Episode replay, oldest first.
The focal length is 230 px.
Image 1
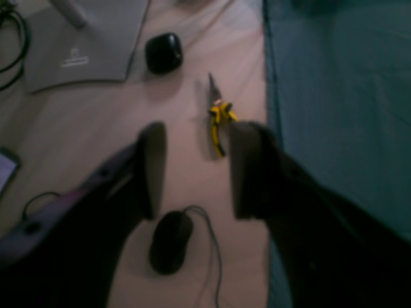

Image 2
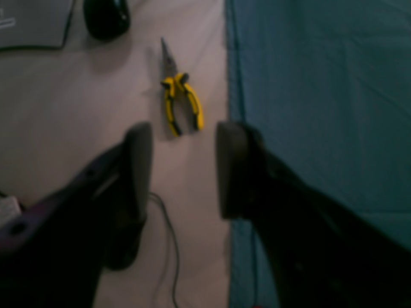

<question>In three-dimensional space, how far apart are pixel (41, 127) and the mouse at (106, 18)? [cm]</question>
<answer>21.8 centimeters</answer>
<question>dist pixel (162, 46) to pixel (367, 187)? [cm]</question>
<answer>36.5 centimeters</answer>
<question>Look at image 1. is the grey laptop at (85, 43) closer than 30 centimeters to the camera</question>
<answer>no</answer>
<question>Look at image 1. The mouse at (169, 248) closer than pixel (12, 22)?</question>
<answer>yes</answer>
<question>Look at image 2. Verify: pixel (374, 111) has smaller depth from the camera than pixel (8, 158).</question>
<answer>yes</answer>
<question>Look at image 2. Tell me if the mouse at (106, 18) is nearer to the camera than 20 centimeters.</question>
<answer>no</answer>
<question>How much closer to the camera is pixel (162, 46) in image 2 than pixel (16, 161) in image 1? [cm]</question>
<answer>16.1 centimeters</answer>
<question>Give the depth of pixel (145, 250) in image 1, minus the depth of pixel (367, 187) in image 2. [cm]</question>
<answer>8.8 centimeters</answer>
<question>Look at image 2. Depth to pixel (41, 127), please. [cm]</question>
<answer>39.2 centimeters</answer>
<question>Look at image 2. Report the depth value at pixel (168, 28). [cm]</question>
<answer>38.8 centimeters</answer>
